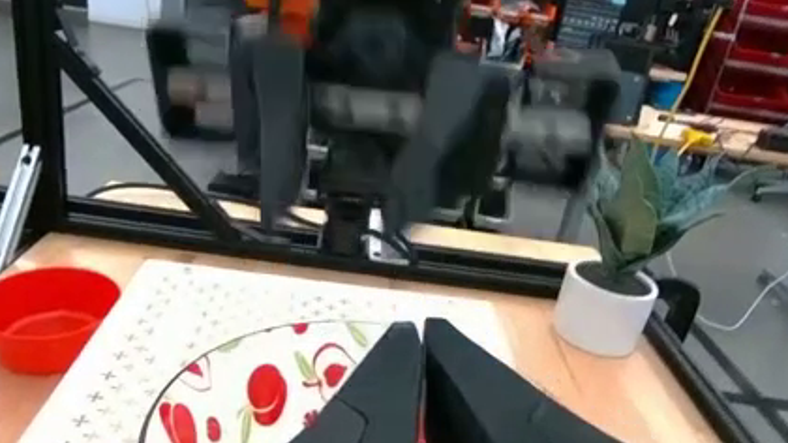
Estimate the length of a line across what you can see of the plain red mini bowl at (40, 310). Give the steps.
Real span ≈ 11.0 cm
Opposite edges: (0, 363), (68, 269)
Span in pixels = sqrt((68 - 0)^2 + (363 - 269)^2) = 116 px
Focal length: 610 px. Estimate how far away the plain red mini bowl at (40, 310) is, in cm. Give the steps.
Distance = focal length * real span / span in pixels = 610 * 11.0 / 116 = 57.8 cm
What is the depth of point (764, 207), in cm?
401.1
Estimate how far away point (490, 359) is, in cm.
8.7
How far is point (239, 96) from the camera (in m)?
0.22
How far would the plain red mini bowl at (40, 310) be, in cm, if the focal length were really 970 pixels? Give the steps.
Distance = focal length * real span / span in pixels = 970 * 11.0 / 116 = 92.0 cm
